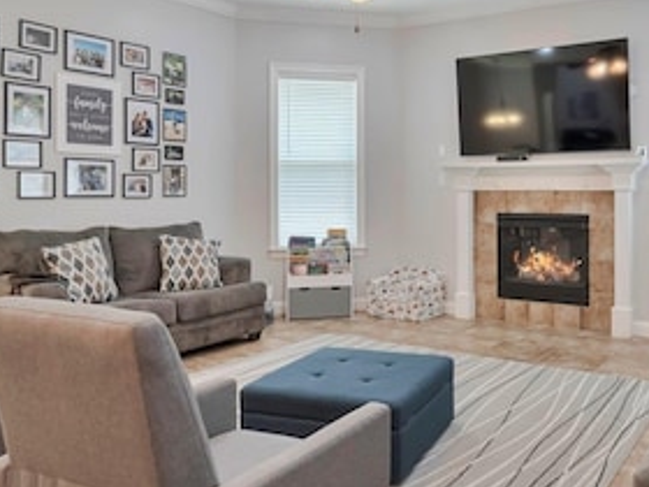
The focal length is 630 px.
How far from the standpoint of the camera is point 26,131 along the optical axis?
4841mm

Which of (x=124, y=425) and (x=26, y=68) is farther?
(x=26, y=68)

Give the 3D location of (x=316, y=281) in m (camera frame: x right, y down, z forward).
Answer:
(-0.01, 0.33, 5.95)

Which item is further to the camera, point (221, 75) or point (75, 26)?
point (221, 75)

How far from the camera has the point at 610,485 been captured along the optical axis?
7.98 feet

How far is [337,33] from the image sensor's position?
6.09 m

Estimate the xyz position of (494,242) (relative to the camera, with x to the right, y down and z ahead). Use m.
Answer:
(1.59, -0.02, 5.59)

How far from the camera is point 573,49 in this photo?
4871 mm

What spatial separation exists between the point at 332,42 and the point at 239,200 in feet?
5.72

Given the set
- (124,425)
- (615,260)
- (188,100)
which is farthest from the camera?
(188,100)

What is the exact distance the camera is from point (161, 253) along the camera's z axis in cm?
517

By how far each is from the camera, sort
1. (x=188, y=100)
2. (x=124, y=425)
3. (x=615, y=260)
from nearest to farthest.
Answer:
(x=124, y=425), (x=615, y=260), (x=188, y=100)

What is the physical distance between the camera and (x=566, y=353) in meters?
4.38

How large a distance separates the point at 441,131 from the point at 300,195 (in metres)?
1.50

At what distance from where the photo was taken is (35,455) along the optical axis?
154 cm

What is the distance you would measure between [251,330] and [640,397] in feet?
9.71

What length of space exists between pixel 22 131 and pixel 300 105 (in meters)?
2.32

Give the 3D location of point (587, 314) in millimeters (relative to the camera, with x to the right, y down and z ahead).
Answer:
(2241, 601, 5024)

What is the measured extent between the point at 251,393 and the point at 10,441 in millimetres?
1280

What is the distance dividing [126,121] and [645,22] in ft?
13.8

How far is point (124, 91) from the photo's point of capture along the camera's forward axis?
5.32 m

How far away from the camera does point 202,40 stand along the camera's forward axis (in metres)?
5.85

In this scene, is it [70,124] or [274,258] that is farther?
[274,258]
